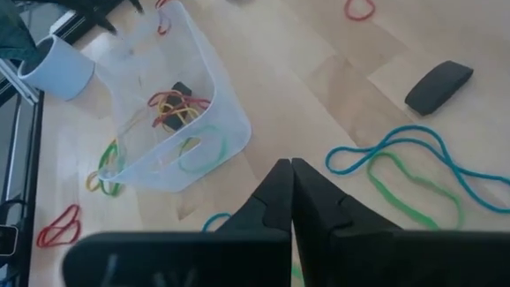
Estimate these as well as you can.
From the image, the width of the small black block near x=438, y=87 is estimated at 25 mm.
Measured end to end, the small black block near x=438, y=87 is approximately 50 mm.
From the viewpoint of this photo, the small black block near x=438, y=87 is 223 mm away.
